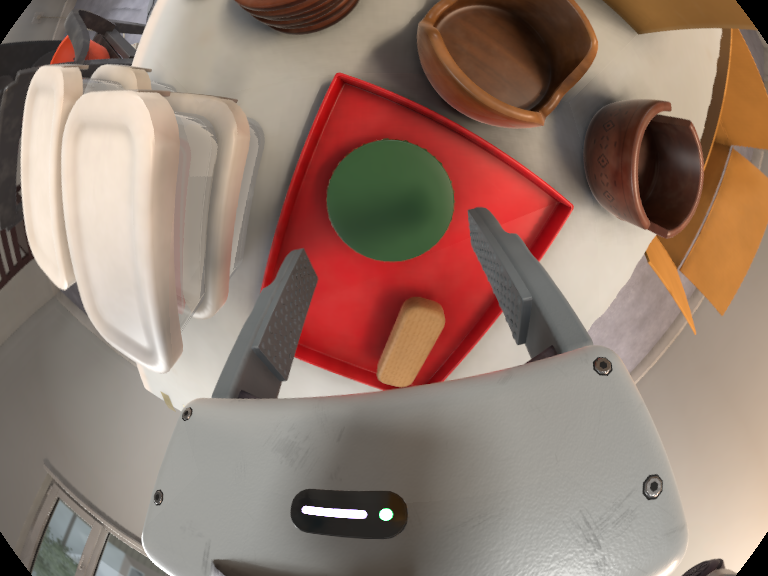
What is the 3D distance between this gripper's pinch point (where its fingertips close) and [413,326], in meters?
0.09

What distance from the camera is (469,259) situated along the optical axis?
8.70 inches

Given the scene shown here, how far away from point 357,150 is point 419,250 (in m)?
0.08

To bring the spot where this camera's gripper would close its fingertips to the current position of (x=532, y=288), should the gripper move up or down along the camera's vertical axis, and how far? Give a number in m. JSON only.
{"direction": "down", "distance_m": 0.024}

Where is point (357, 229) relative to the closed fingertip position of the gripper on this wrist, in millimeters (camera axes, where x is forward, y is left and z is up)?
(40, 20, 16)

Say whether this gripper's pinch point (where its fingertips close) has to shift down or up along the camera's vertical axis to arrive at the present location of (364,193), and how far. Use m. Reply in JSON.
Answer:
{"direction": "up", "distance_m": 0.037}

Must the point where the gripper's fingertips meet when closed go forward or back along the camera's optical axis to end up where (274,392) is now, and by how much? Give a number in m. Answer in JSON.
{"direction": "back", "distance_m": 0.049}

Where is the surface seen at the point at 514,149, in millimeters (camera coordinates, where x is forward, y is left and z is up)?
(176, -101, 107)

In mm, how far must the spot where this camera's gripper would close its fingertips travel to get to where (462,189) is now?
91

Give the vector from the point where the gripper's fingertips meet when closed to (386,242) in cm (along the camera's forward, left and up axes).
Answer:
(4.3, 0.0, 0.7)

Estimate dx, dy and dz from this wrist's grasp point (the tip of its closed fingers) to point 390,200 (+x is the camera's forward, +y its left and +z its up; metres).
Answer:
(0.027, -0.002, 0.033)

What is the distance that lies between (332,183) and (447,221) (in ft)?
0.26

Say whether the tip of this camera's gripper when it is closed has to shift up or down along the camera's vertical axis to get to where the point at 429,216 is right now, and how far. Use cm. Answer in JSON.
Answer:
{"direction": "up", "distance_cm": 2.3}

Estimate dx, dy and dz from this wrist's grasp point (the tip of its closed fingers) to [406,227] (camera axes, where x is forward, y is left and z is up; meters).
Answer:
(0.036, -0.013, 0.017)

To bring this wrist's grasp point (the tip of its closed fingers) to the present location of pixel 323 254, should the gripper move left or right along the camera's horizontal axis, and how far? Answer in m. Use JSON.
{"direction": "left", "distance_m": 0.053}

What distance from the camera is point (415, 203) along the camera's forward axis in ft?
0.56

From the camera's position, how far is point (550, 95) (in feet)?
0.45

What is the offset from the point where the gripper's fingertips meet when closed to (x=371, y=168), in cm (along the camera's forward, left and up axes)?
(1.7, 1.0, 5.1)

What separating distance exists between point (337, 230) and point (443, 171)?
0.08 m

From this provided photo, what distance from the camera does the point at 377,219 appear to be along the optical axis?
0.588ft
